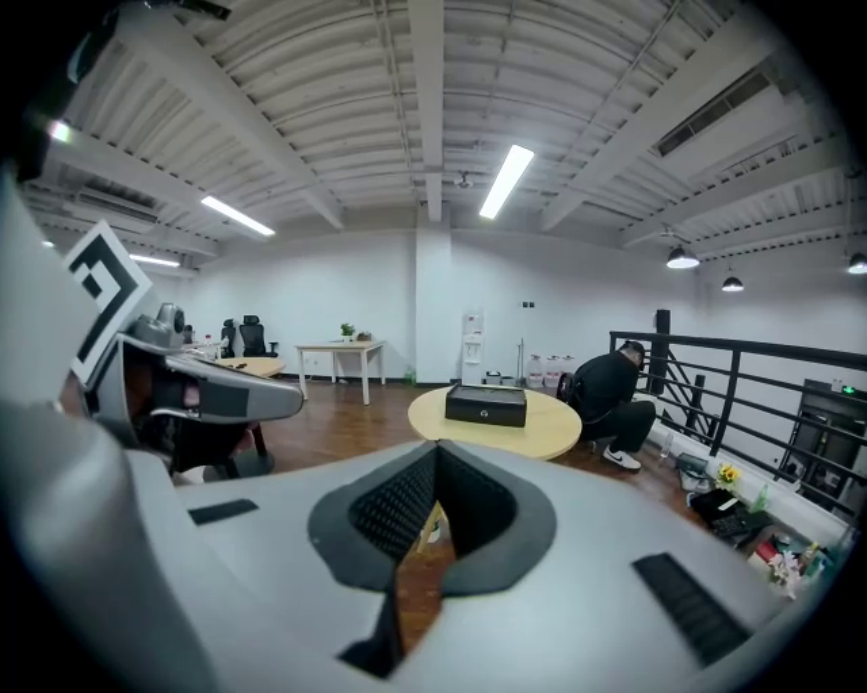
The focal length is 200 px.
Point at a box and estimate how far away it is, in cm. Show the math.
Pixel: (468, 402)
Opposite edges: (445, 400), (526, 409)
Span in pixels = √((526 - 445)² + (409 - 400)²) = 81 px
Real span ≈ 23.8 cm
Distance from the camera = focal length × real span / span in pixels = 200 × 23.8 / 81 = 58.8 cm
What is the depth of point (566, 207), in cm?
223.1
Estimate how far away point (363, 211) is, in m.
3.05
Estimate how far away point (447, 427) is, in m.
0.55
